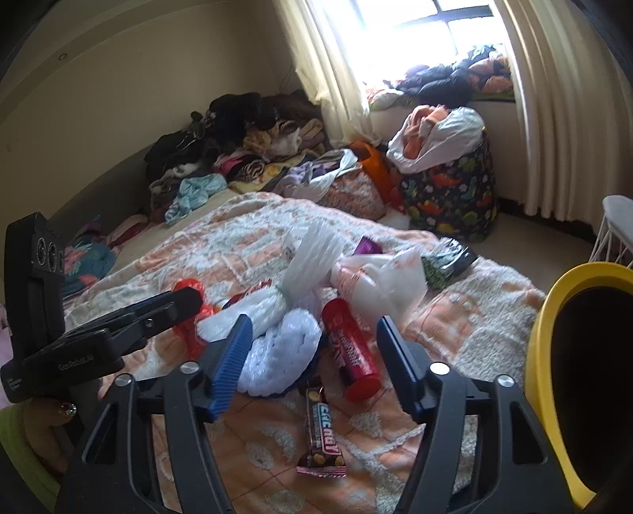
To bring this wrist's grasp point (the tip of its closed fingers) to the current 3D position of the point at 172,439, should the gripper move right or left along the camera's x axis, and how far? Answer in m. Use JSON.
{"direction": "left", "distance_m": 0.037}

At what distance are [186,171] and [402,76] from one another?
5.489ft

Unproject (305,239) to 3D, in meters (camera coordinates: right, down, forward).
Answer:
(-0.008, -0.016, 0.199)

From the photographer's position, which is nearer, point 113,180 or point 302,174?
point 302,174

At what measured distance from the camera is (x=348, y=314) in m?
0.202

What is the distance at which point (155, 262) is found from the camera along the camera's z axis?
1.871ft

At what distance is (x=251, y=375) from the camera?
14.9 cm

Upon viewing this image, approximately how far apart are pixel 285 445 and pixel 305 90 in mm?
2086

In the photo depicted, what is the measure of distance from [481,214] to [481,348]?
0.997m

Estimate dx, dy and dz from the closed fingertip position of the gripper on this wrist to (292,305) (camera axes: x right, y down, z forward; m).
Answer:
(-0.019, -0.001, 0.058)

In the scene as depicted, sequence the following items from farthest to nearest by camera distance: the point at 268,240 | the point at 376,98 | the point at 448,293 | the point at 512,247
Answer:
the point at 376,98, the point at 512,247, the point at 268,240, the point at 448,293

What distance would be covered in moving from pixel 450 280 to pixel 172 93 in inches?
103.08

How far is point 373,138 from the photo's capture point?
1.522 metres

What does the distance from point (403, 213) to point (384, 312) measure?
1.375 m

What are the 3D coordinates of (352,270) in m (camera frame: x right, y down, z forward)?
(0.031, 0.009, 0.203)

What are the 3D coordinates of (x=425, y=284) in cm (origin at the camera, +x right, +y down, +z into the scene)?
(9.0, 2.0, 18.5)

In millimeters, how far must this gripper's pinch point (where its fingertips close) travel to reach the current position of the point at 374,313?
68

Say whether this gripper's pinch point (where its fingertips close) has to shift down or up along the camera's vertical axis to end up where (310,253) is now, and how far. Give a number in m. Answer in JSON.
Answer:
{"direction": "up", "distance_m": 0.041}

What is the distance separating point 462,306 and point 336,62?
1689 millimetres

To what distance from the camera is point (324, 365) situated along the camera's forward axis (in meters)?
0.192

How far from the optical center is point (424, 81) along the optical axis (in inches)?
40.42

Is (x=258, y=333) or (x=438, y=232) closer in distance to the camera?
(x=258, y=333)

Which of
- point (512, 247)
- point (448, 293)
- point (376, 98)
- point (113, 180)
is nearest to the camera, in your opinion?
point (448, 293)

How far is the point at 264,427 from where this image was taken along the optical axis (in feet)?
0.502

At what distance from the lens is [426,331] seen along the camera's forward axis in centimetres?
18.1

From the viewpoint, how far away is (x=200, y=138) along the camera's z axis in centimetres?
144.9

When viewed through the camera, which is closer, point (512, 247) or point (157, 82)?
point (512, 247)
